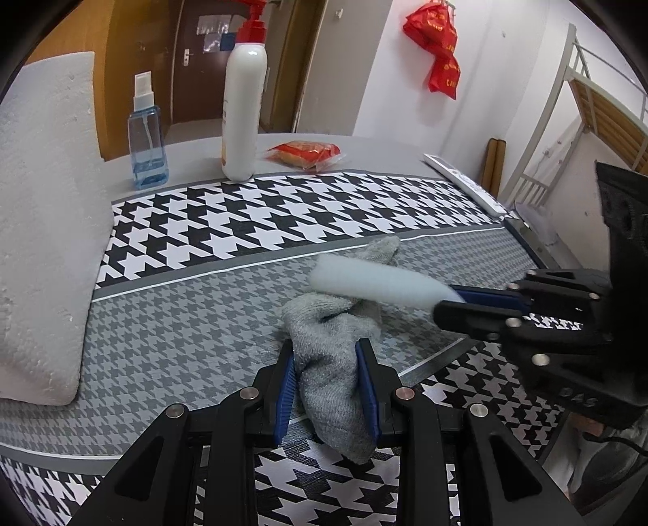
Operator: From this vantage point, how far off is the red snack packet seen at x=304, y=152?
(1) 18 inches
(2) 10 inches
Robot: (2) 10 inches
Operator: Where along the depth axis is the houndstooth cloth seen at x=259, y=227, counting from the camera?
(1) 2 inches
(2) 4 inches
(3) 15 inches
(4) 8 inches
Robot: (4) 8 inches
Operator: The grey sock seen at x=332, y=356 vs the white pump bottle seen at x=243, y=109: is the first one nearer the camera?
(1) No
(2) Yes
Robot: (2) Yes
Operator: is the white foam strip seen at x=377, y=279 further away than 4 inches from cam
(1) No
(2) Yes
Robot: (2) Yes
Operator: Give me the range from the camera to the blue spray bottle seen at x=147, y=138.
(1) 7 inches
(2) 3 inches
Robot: (1) 7 inches
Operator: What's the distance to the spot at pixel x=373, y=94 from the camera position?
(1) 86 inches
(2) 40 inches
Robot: (2) 40 inches
